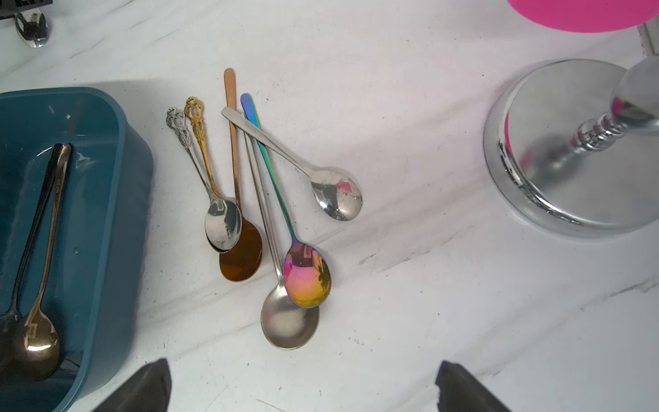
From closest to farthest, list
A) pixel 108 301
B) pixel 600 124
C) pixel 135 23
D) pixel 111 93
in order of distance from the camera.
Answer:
pixel 108 301, pixel 600 124, pixel 111 93, pixel 135 23

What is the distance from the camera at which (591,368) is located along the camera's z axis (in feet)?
0.808

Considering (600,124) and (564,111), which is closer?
(600,124)

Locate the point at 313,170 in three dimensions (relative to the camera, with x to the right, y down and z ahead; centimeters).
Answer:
(-1.7, -3.2, 28.9)

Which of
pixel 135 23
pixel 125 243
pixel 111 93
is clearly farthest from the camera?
pixel 135 23

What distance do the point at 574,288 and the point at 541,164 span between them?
0.318ft

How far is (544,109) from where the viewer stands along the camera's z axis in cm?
27.8

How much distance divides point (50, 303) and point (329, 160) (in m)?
0.289

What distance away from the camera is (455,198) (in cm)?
28.1

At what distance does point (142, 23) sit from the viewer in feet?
1.106

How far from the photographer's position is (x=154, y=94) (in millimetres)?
312

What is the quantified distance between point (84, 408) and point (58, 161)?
0.221 meters

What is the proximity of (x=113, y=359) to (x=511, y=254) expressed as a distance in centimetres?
33.2

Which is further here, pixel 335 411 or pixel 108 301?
pixel 335 411

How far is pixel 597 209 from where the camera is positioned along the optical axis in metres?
0.256

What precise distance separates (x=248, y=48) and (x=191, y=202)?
0.557ft

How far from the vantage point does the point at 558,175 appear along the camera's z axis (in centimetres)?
26.4

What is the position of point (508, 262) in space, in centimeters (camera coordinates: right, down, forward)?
(14.8, 4.4, 26.6)

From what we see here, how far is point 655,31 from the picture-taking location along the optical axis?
1.073 ft

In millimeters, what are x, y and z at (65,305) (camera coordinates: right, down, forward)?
(-243, 85, 253)

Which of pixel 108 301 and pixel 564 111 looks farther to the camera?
pixel 564 111

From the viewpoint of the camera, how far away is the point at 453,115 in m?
0.302

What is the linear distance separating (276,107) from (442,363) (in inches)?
10.30
